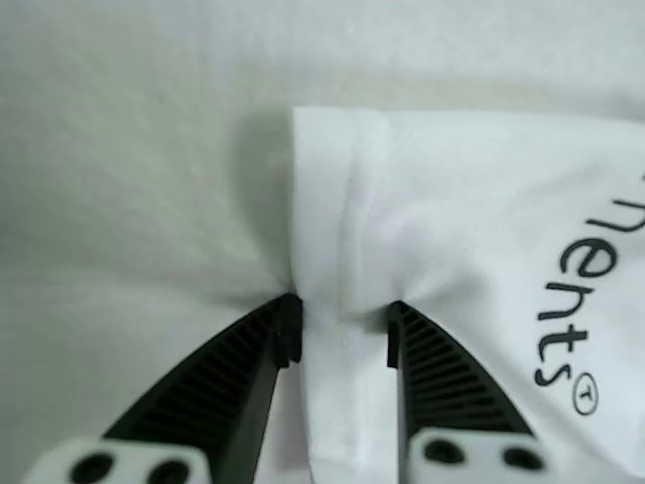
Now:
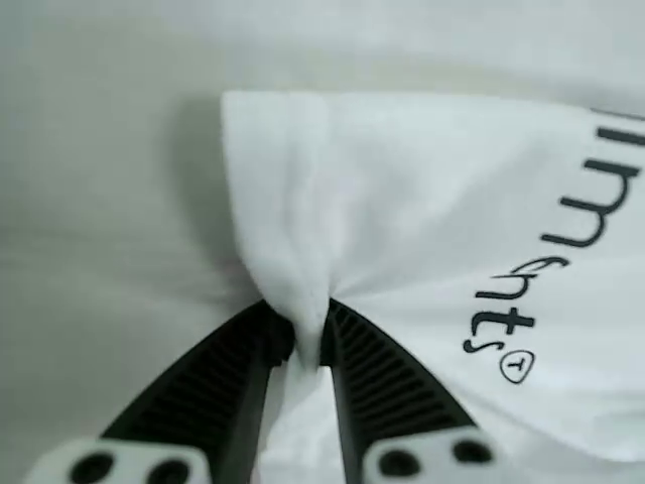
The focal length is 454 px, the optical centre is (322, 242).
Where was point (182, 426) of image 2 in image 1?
on the gripper
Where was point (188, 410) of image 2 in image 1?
on the gripper
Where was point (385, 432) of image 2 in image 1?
on the gripper
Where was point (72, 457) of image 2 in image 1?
on the gripper
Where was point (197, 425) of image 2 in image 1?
on the gripper
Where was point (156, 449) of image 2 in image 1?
on the gripper
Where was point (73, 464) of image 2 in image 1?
on the gripper
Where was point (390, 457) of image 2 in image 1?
on the gripper
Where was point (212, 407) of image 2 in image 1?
on the gripper
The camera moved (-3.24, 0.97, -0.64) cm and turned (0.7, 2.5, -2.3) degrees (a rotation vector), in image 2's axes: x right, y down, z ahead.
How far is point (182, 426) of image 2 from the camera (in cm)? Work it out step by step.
Same point in image 1: it moves with the camera, so can't triangulate
Depth by eye: about 9.3 cm
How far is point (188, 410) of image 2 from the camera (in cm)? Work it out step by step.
Same point in image 1: it moves with the camera, so can't triangulate
Depth by eye: about 9.7 cm
